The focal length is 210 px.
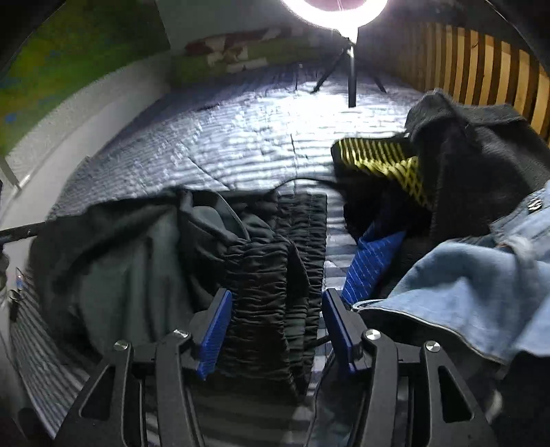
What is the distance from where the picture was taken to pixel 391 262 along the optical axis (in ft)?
0.489

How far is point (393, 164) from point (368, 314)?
0.494 ft

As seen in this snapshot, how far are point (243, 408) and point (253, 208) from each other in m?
0.177

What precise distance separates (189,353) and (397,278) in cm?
14.7

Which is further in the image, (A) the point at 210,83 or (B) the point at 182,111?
(A) the point at 210,83

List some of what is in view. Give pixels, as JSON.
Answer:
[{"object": "slatted wooden wall", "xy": [481, 62]}, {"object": "black garment", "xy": [481, 165]}, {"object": "tripod", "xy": [351, 52]}]

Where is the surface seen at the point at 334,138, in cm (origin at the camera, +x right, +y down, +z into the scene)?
(8.8, -15.2, 28.6)

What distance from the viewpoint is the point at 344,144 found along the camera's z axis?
0.206 meters

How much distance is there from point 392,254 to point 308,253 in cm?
6.9

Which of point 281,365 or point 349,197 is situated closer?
point 281,365

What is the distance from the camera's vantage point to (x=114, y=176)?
1.344 ft

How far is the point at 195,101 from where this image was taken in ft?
2.046

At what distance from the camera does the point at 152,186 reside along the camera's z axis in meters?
0.320

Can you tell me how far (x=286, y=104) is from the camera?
15.89 inches

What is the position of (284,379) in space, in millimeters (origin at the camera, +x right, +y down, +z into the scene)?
(5, 86, 110)

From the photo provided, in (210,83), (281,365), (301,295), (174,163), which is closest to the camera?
(281,365)

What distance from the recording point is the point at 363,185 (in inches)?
7.82

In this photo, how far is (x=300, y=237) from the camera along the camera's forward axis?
17.6 centimetres
